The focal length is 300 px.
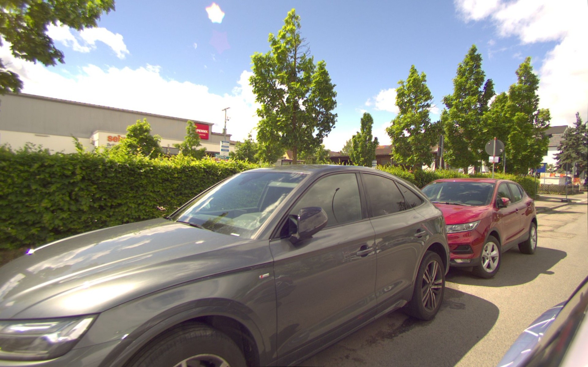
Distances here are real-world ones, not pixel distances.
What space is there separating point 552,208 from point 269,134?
17.0m

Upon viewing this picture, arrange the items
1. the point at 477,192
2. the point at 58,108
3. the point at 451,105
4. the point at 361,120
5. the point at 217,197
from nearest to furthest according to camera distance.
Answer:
the point at 217,197, the point at 477,192, the point at 451,105, the point at 58,108, the point at 361,120

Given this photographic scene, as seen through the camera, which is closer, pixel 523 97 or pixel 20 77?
pixel 20 77

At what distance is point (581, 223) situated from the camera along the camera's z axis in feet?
36.1

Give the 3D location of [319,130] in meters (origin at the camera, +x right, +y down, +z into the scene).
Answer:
(0.86, -1.38, 8.83)

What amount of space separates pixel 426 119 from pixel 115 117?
35.8 m

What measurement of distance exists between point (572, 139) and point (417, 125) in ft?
184

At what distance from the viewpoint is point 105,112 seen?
35644 millimetres

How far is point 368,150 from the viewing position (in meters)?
41.0

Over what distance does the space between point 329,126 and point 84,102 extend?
36.0m

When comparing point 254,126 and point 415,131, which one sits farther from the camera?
point 415,131

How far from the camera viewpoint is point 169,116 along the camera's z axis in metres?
40.2

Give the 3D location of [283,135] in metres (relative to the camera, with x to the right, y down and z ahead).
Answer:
(-0.17, -1.16, 8.22)

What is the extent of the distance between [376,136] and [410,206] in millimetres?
40906

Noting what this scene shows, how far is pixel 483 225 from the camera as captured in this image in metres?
4.70

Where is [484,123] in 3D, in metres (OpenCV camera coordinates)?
(10.18, -2.86, 15.91)

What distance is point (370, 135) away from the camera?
41.4 meters

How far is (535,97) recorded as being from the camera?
910 inches

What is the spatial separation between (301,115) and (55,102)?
118 feet

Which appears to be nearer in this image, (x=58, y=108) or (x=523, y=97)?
(x=523, y=97)

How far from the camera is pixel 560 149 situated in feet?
194

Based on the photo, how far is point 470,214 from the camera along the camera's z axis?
4.77 m

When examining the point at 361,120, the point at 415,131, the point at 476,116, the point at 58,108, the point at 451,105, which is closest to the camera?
the point at 415,131
